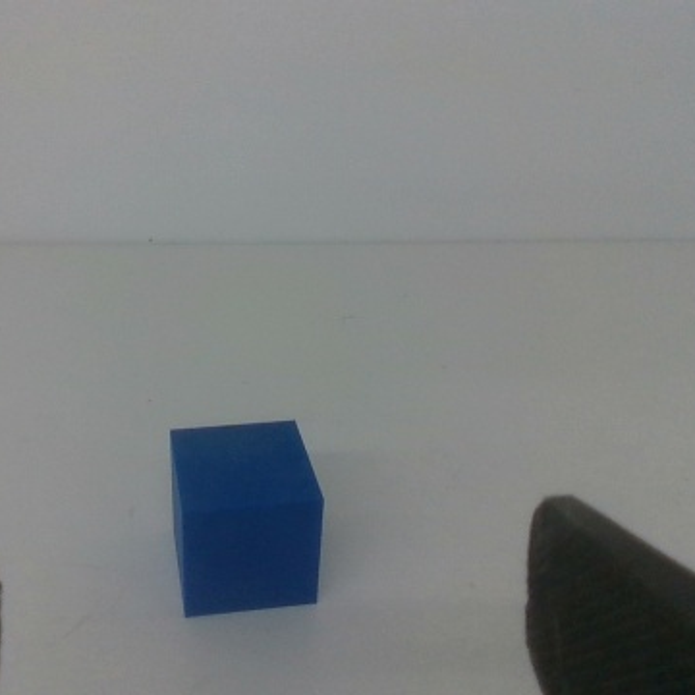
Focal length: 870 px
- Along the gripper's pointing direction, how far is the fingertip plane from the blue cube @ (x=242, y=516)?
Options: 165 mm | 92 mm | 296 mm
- 165 mm
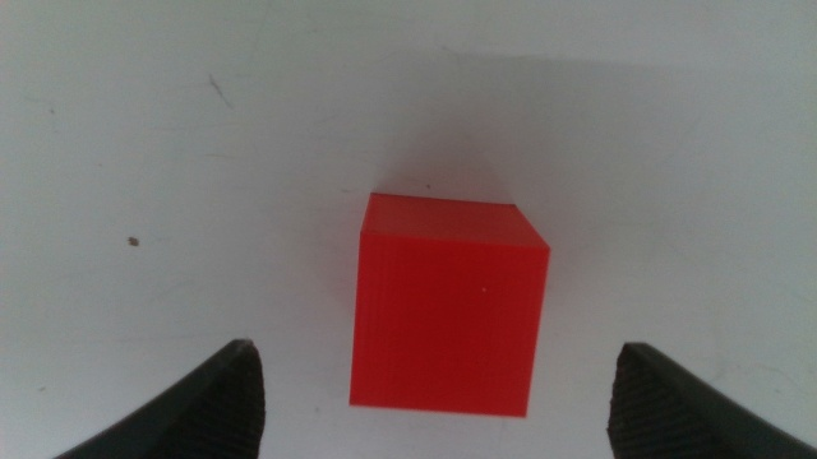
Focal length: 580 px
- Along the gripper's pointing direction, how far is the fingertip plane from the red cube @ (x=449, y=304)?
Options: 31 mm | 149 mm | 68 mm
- 31 mm
